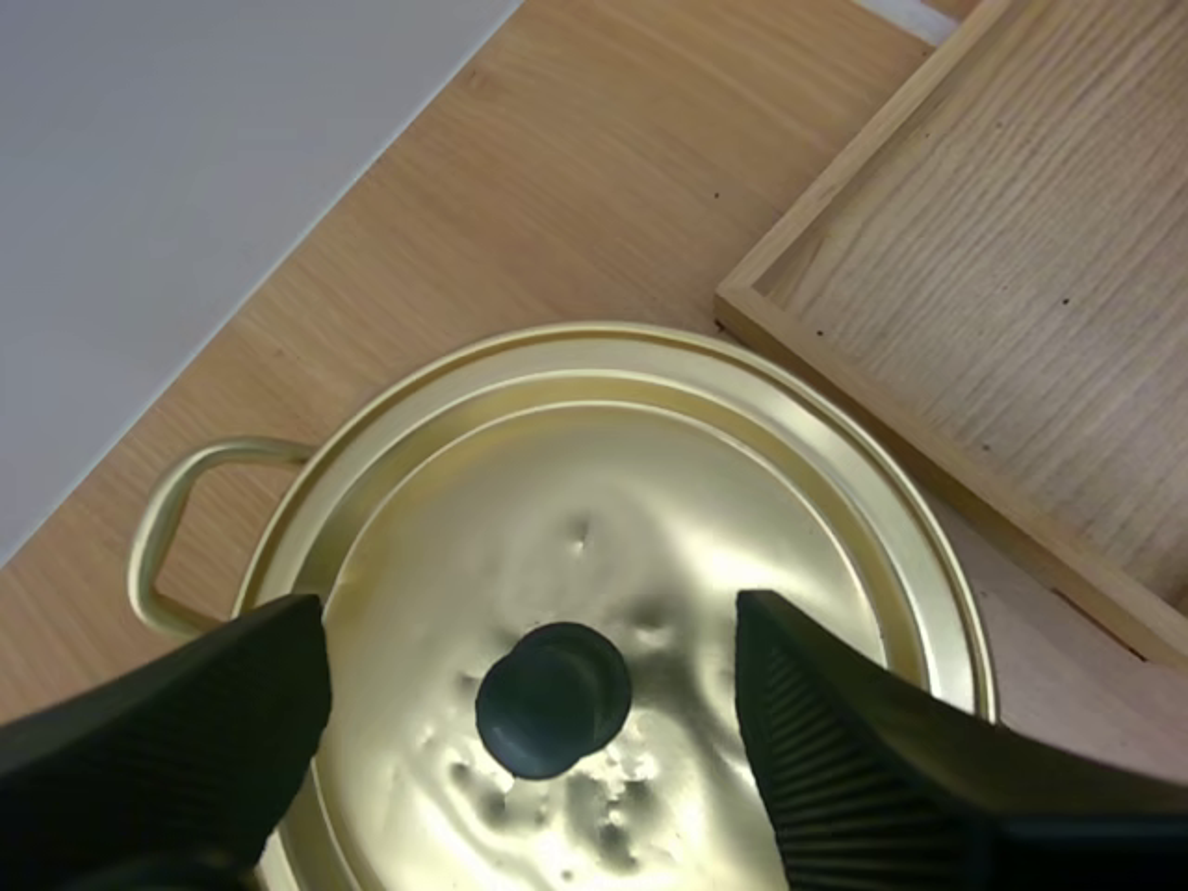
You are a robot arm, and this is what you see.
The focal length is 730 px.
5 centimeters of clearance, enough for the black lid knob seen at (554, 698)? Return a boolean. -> True
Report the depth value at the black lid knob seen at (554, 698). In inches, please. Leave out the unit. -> 5.2
